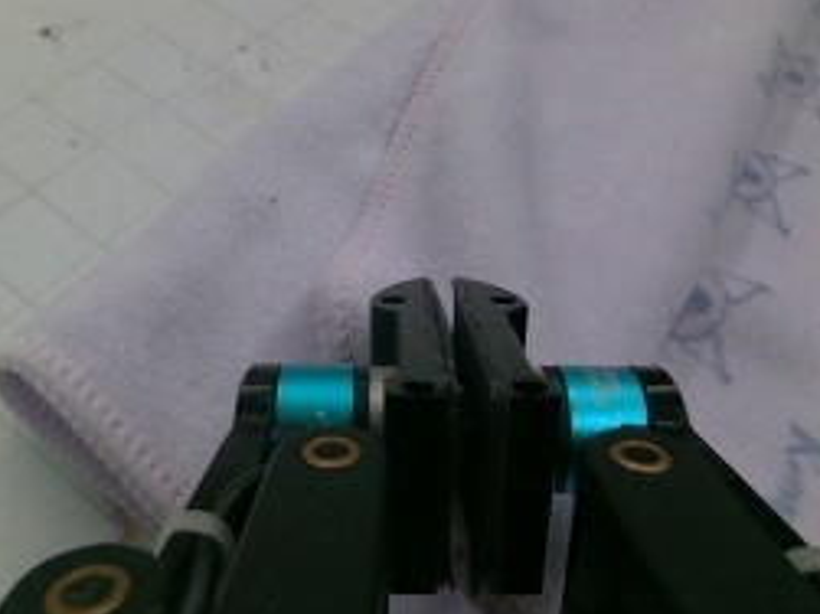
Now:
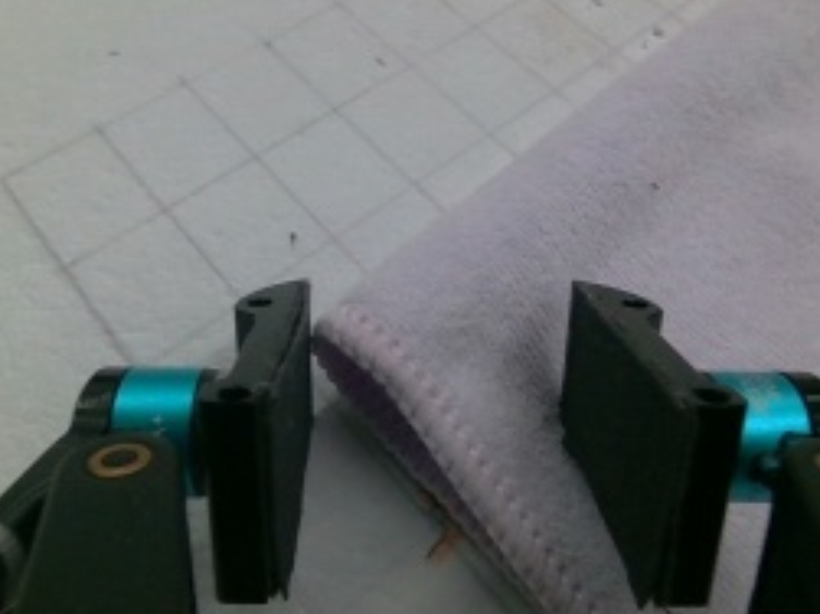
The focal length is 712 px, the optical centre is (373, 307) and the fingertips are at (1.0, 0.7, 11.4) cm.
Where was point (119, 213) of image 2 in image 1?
out of view
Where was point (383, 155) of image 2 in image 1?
[75, 224]
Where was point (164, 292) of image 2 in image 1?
out of view
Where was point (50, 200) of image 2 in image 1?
out of view
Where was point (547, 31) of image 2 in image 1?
[222, 99]
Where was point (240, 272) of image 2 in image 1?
out of view
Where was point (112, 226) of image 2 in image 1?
out of view
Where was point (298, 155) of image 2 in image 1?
out of view
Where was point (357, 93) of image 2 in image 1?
[51, 173]
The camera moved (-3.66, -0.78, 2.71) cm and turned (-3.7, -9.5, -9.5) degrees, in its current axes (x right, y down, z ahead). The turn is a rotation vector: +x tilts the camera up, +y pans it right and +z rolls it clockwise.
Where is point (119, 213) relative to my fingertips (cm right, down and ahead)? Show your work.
Match in image 1: out of view, so can't triangulate
Depth by eye ≈ 12.6 cm
Right of the camera = (x − centre x) × depth / focal length = (119 − 373) × 12.6 / 712 = -4.5 cm
Down from the camera = (y − centre y) × depth / focal length = (213 − 307) × 12.6 / 712 = -1.7 cm
Offset = (right, down, depth) − fingertips = (-4.5, -1.7, 12.6) − (1.0, 0.7, 11.4) = (-5.5, -2.4, 1.2) cm
Between the fingers? no
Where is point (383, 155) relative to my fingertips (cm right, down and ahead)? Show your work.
Match in image 1: (75, 224)
Lens distortion: small
With the camera's turn undone = (75, 224) rotated by (3.7, 9.5, 9.5) degrees = (223, 146)
Disparity in x = 223 − 383 = -160 px
Pixels from centre = 223 − 373 = -150 px
Depth = (focal length × move right − pixels from centre × move ahead) / disparity = (712 × (-3.66) − (-150) × 2.71) / (-160) = (-2605.92 − (-406.5)) / (-160) = -2199.42 / (-160) = 13.7 cm
Right of the camera = (x − centre x) × depth / focal length = (383 − 373) × 13.7 / 712 = 0.2 cm
Down from the camera = (y − centre y) × depth / focal length = (155 − 307) × 13.7 / 712 = -2.9 cm
Offset = (right, down, depth) − fingertips = (0.2, -2.9, 13.7) − (1.0, 0.7, 11.4) = (-0.8, -3.6, 2.3) cm
Between the fingers? no
